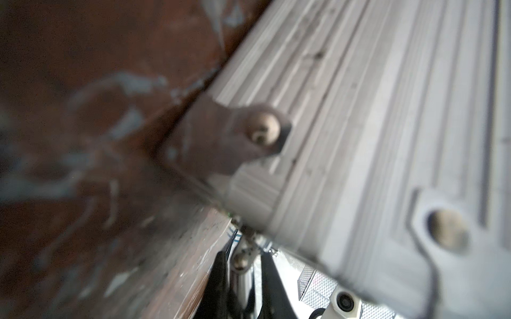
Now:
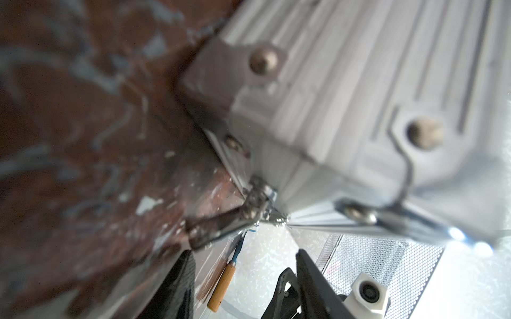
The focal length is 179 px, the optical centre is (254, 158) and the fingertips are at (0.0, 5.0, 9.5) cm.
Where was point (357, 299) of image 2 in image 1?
[334, 309]
